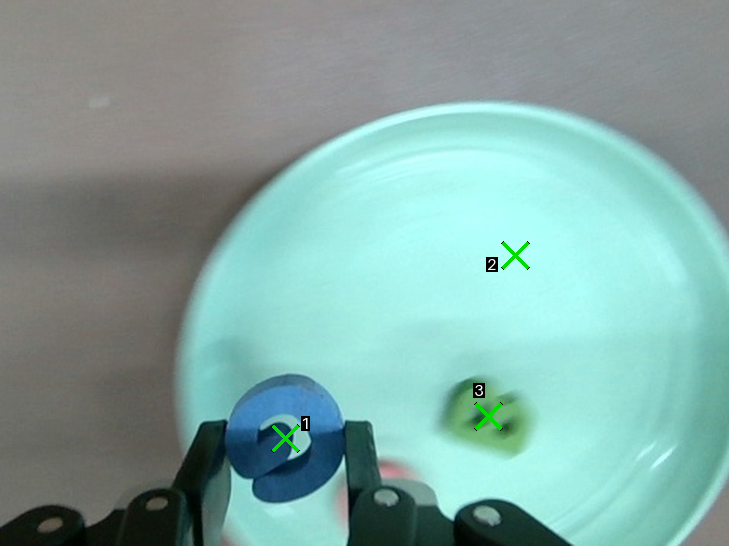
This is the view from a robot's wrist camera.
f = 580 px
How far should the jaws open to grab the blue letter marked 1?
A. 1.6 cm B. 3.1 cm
B. 3.1 cm
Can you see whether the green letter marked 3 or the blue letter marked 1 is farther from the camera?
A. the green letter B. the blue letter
A. the green letter
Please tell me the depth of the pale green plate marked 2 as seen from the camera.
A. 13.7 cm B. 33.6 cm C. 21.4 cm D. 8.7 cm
C. 21.4 cm
